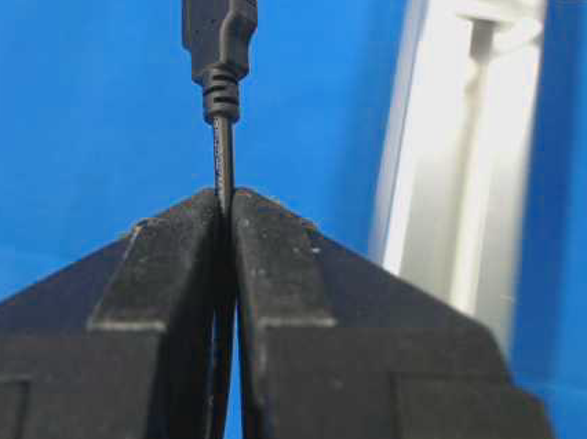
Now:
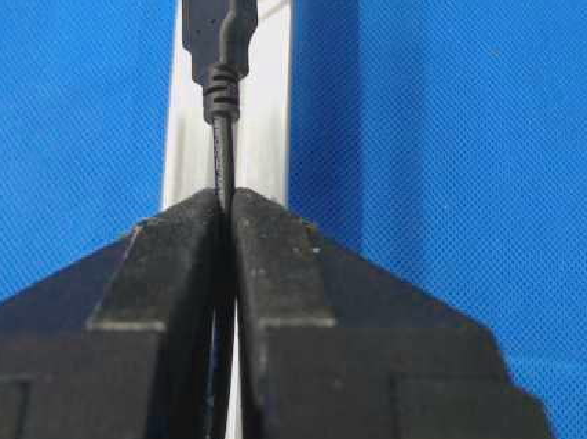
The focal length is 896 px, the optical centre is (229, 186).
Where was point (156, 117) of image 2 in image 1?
[372, 136]
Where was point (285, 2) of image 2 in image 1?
[532, 43]
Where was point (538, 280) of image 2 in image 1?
out of view
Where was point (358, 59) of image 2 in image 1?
[577, 103]
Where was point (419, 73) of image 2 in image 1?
out of view
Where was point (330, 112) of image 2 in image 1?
[544, 152]
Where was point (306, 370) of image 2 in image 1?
on the gripper
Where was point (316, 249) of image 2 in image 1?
on the gripper
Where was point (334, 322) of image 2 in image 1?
on the gripper
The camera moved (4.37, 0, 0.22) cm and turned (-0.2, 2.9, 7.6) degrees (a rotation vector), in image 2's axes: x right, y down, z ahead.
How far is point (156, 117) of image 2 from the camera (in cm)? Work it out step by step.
In image 1: (372, 136)
Lens distortion: small
Without the rotation = (372, 136) rotated by (0.2, -2.9, -7.6) degrees = (318, 118)
Disparity in x = 318 - 156 = 162 px
Pixels from centre = 318 - 229 = 89 px
Depth = (focal length × move right - pixels from centre × move ahead) / disparity = (896 × 4.37 - 89 × 0.22) / 162 = (3915.52 - 19.58) / 162 = 3895.94 / 162 = 24.0 cm
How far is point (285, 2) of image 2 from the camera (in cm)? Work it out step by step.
In image 1: (532, 43)
Lens distortion: small
Without the rotation = (532, 43) rotated by (0.2, -2.9, -7.6) degrees = (461, 7)
Disparity in x = 461 - 285 = 176 px
Pixels from centre = 461 - 229 = 232 px
Depth = (focal length × move right - pixels from centre × move ahead) / disparity = (896 × 4.37 - 232 × 0.22) / 176 = (3915.52 - 51.04) / 176 = 3864.48 / 176 = 22.0 cm
